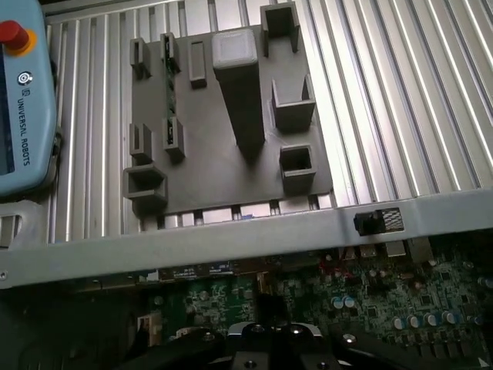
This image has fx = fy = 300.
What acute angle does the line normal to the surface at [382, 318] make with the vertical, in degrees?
1°.
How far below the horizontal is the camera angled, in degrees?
72°.
